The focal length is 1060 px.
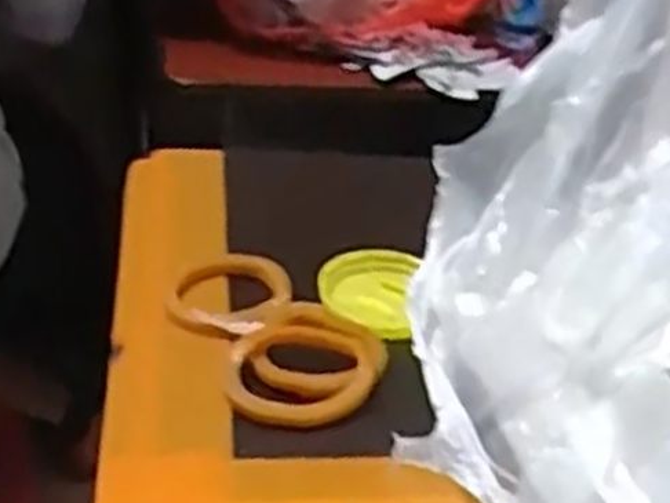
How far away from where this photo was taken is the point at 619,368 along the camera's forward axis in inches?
13.46

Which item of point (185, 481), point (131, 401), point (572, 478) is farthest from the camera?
point (131, 401)

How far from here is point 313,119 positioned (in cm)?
141.0

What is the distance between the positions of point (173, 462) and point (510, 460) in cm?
13.2

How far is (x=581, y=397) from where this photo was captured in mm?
338

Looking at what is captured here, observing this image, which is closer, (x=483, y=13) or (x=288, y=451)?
(x=288, y=451)

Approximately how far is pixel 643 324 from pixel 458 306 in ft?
0.358

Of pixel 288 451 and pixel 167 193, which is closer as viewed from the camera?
pixel 288 451

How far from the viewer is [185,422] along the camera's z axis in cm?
44.0

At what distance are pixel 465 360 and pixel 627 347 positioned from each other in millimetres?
90

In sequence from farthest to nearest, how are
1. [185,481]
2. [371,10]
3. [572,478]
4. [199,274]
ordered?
[371,10]
[199,274]
[185,481]
[572,478]

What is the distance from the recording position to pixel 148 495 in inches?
15.72

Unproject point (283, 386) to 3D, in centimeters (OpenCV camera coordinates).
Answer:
(-2.2, 5.9, 45.9)

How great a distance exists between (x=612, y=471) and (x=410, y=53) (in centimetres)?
107.4

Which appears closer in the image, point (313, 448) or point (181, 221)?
point (313, 448)

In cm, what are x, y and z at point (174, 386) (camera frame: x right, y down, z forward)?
(-6.9, 5.9, 46.1)

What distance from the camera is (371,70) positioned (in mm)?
1324

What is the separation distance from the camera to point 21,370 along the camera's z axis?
3.474 feet

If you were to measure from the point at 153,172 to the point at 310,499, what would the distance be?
249 millimetres

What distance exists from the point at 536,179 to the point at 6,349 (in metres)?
0.709

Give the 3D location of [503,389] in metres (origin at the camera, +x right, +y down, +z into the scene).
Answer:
(0.063, 0.052, 0.394)

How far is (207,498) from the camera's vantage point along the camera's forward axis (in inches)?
15.93

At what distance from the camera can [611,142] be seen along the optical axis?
0.467 meters
